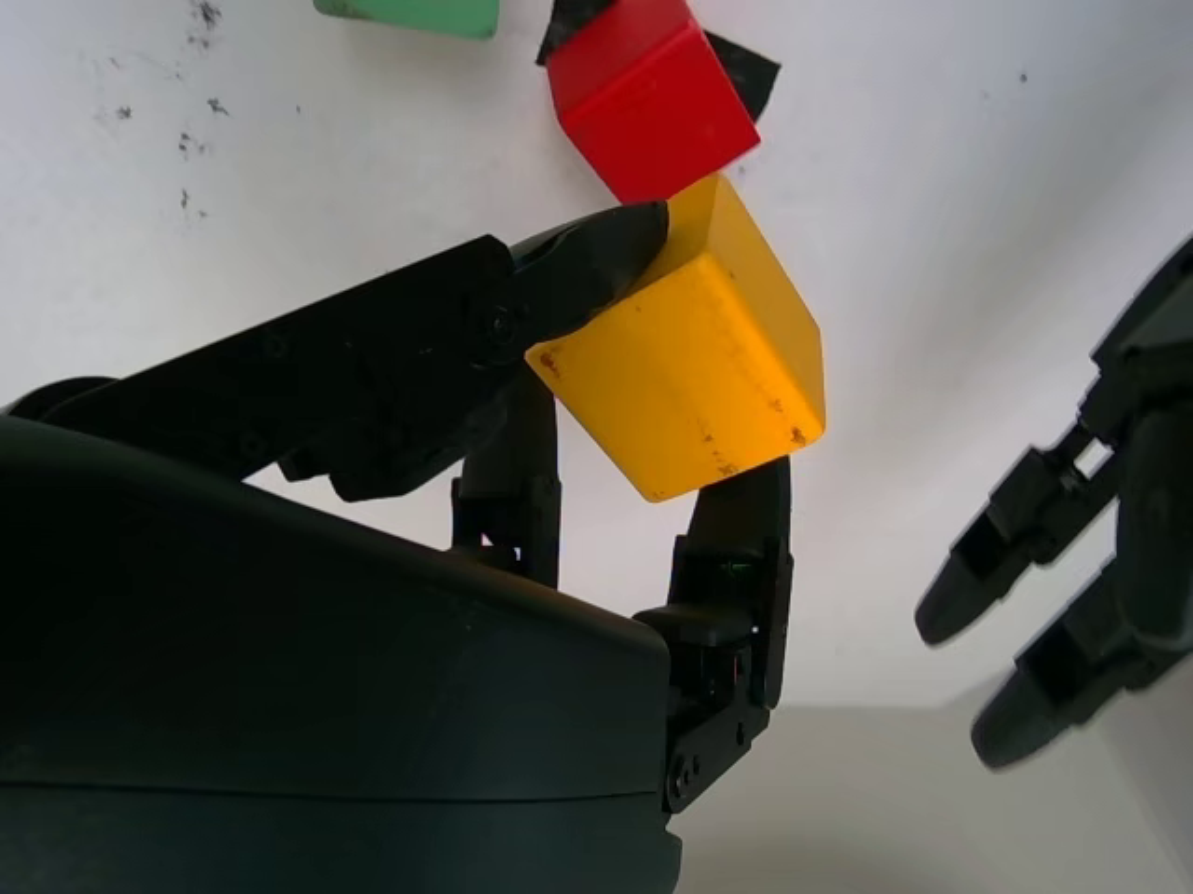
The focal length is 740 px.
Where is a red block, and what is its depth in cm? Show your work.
Pixel: (647, 107)
Edge pixels: (572, 140), (714, 58)
Span in pixels = √((714 - 572)² + (140 - 58)²) = 164 px
True span ≈ 4.8 cm
Depth = focal length · true span / span in pixels = 740 · 4.8 / 164 = 21.7 cm
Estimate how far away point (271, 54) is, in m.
0.237
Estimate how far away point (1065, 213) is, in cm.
33.1
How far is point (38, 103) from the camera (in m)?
0.239
